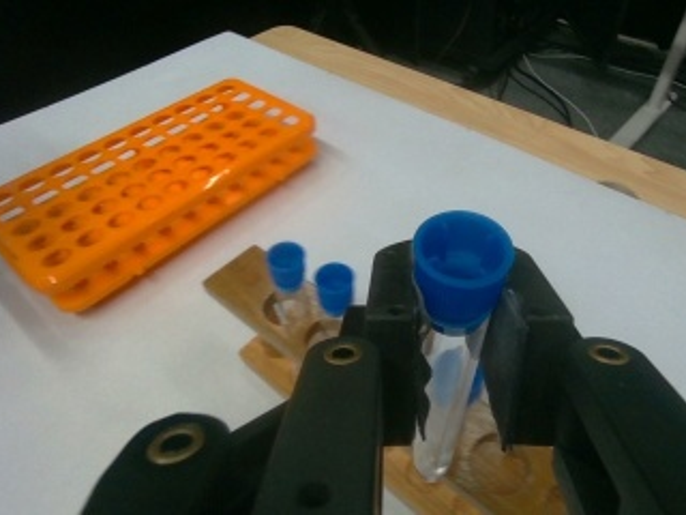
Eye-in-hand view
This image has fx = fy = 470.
the blue-capped tube near (x=461, y=241) observed depth	8 cm
line length the orange rack near (x=82, y=222) to the blue screw cap near (x=288, y=252)	22 cm
the orange rack near (x=82, y=222) size along longest axis	24 cm
the blue screw cap near (x=288, y=252) len	2 cm
